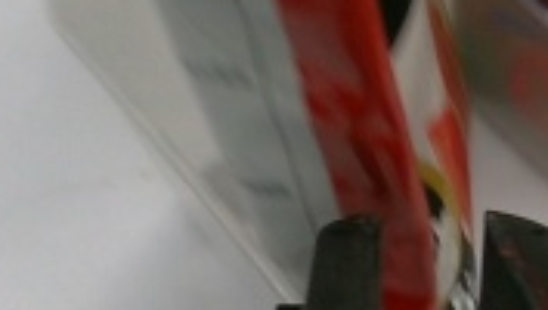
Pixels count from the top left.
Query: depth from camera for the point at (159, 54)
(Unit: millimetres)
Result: 202mm
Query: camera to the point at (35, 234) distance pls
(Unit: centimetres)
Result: 23.7cm
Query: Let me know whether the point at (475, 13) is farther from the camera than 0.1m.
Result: yes
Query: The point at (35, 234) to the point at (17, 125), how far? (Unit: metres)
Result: 0.048m
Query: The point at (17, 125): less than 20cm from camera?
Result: no
